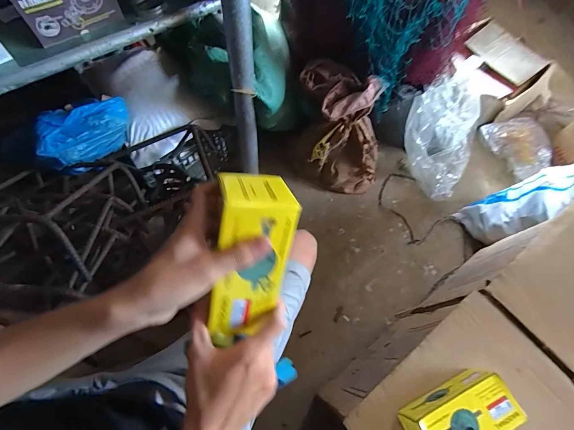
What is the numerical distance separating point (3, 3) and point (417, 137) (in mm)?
1141

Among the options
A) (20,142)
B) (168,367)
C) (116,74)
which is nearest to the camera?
(168,367)

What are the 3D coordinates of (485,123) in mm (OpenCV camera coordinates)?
(807, -377, 1332)

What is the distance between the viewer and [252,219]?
28.6cm

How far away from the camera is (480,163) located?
136.3 cm

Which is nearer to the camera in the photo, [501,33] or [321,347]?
[321,347]

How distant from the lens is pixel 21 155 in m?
1.09

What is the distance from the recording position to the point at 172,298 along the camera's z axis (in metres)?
0.28

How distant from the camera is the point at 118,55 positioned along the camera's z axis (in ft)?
3.22

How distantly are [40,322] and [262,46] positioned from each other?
800mm

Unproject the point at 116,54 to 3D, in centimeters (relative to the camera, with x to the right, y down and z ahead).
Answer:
(-54.7, -51.6, 98.0)

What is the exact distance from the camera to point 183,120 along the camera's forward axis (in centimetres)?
93.6

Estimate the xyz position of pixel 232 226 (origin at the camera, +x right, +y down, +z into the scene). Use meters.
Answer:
(-0.049, 0.009, 0.284)

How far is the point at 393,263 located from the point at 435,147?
45.6 cm

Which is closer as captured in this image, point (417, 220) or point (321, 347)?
point (321, 347)

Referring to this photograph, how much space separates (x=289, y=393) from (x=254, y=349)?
2.485ft

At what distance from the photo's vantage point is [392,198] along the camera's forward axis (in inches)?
49.40

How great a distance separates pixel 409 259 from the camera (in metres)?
1.16

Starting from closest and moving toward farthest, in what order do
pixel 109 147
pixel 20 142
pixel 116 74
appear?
pixel 109 147
pixel 116 74
pixel 20 142

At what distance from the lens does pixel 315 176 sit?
1223mm

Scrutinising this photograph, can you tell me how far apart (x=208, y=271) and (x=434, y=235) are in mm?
1097

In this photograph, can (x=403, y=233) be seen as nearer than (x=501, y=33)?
Yes

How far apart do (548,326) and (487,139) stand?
922 millimetres
